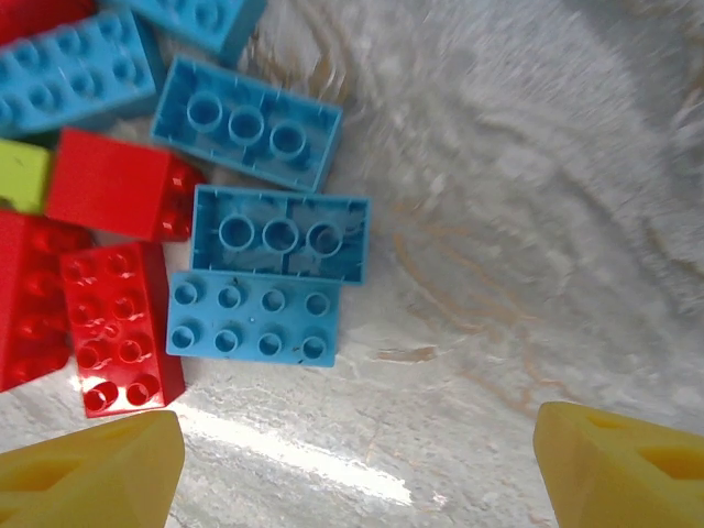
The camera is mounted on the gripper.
In the tool frame, the up-or-down offset from the tool line to the red lego seen at (121,187) is 33 millimeters up.
In the wrist camera view, aligning the jaws with the light blue brick seen at (226,118) takes a move of 48 millimeters left and 53 millimeters up.
According to the wrist camera, the lime green lego seen at (25,164) sits relative to the claw's center line at 41 millimeters up.
Only counting the approach direction, the red lego seen at (121,187) is forward of the fingertip plane by 75 millimeters.
